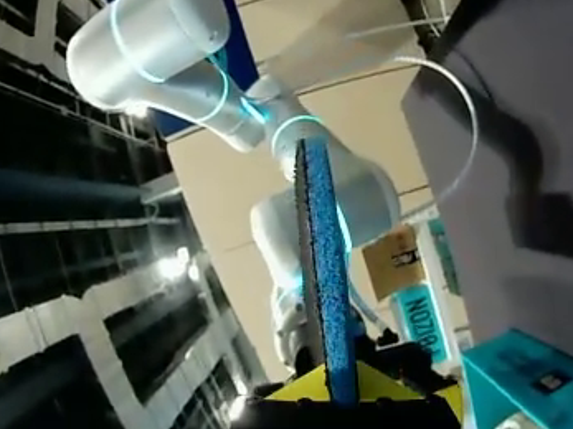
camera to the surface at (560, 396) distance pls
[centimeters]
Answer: 33.1 centimeters.
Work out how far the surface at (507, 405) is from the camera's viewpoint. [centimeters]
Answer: 61.2 centimeters.
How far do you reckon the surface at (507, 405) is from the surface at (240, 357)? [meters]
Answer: 7.960 meters.
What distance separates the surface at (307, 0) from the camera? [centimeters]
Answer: 213.1 centimeters.
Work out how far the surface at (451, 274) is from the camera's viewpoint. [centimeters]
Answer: 168.3 centimeters.
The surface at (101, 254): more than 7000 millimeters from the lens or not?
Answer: Nope.
